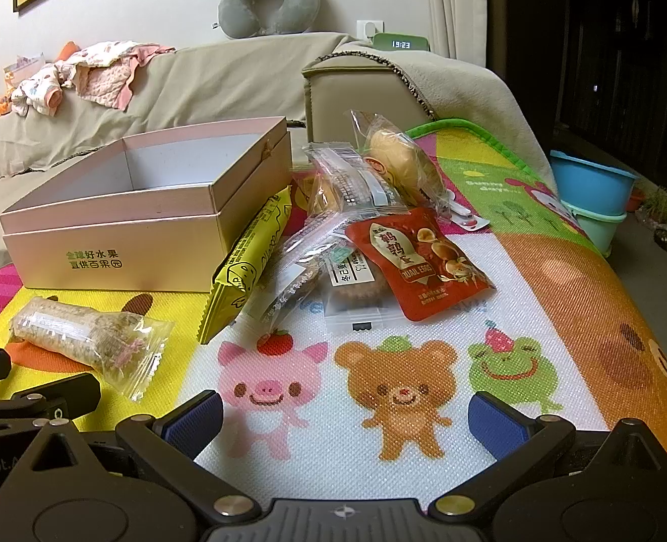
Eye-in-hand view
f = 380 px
Estimate the camera's range to the spot at pixel (74, 109).
98.0 centimeters.
Estimate the camera's range to the spot at pixel (657, 178).
172.9 centimeters.
Estimate the camera's range to the spot at pixel (147, 301).
21.5 centimeters.
Estimate the camera's range to the spot at pixel (203, 256).
20.3 centimeters.
Estimate the camera's range to the spot at pixel (581, 47).
229.4 centimeters.
